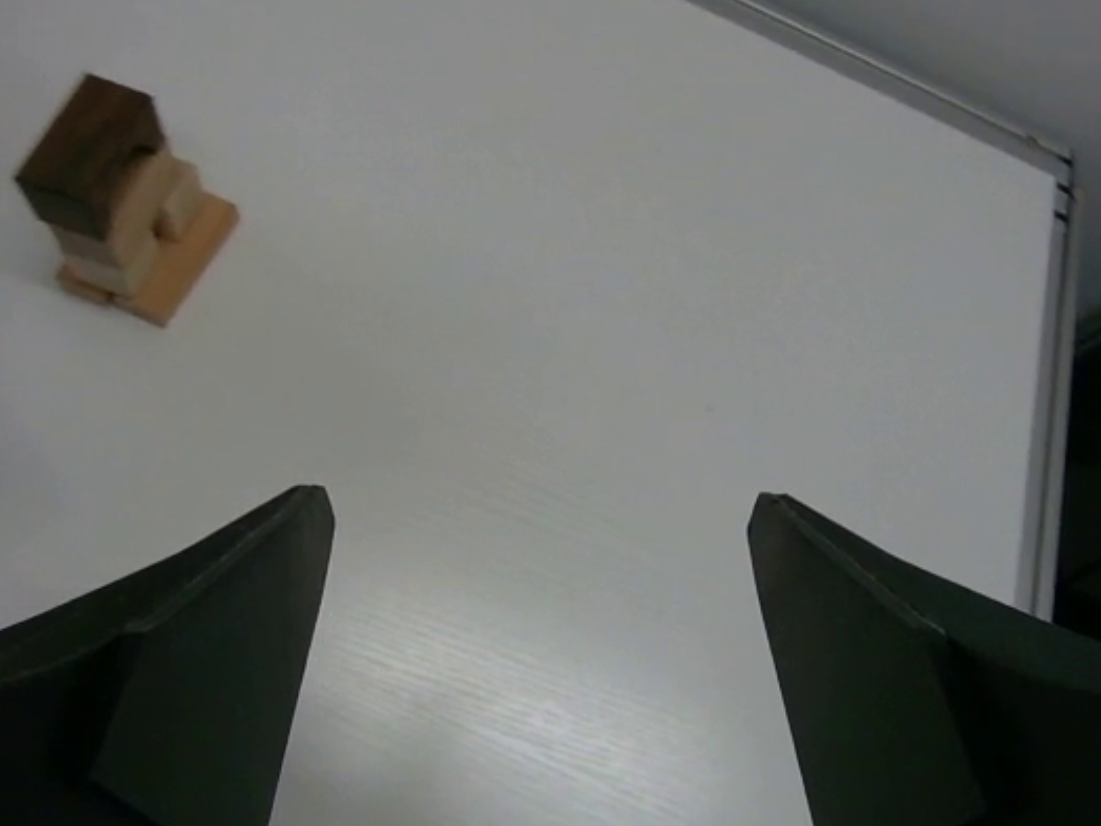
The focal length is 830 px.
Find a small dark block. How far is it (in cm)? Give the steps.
Location: (106, 125)
Edges: (50, 223), (134, 89)
Size in pixels = sqrt((134 - 50)**2 + (223 - 89)**2) = 158 px
Real size ~ 6.6 cm
Distance = focal length * real size / size in pixels = 830 * 6.6 / 158 = 34.7 cm
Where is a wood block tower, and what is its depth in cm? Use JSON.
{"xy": [129, 213], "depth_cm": 36.1}
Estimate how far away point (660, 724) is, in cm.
39.5
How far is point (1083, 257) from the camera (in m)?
0.783
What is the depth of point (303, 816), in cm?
34.7
